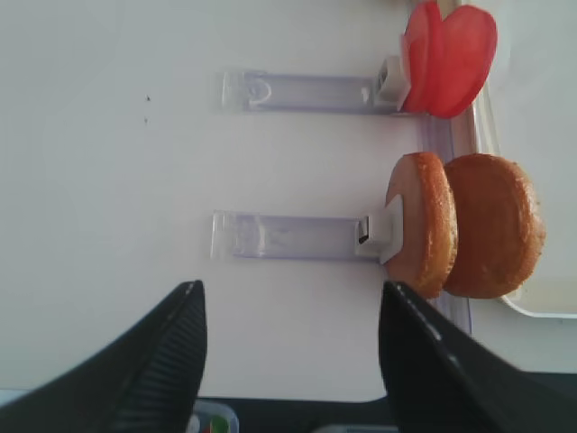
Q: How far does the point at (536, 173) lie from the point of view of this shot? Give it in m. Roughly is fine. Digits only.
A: 0.36
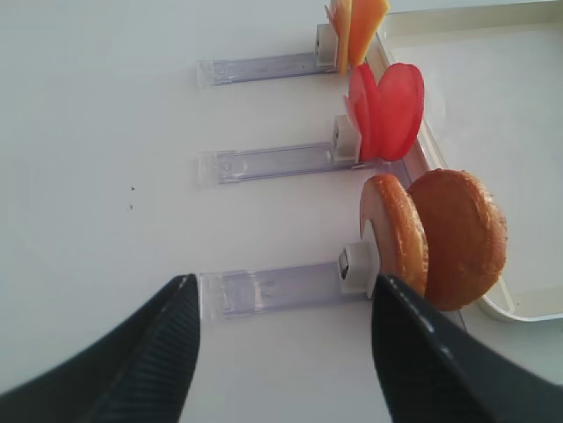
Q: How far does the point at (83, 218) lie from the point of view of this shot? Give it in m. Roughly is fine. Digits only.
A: 0.38
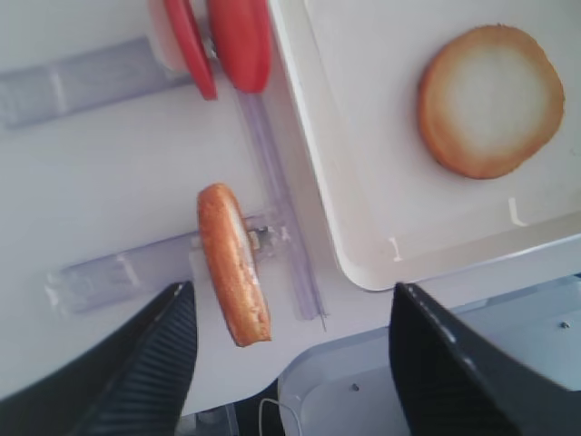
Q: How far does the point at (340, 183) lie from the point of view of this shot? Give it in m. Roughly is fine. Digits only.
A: 0.31
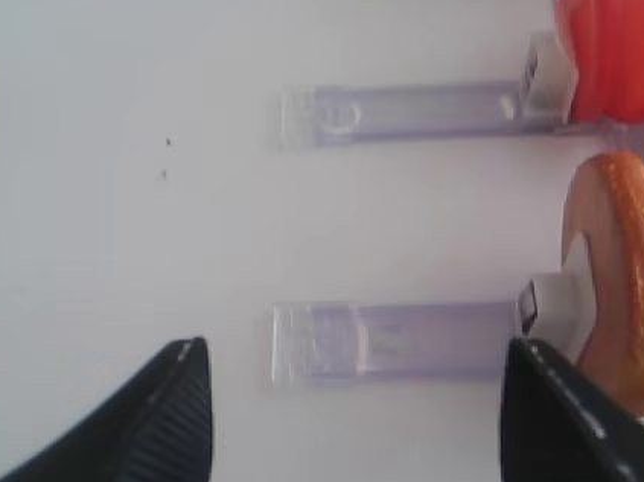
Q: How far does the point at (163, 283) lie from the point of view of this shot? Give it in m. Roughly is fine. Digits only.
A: 0.36
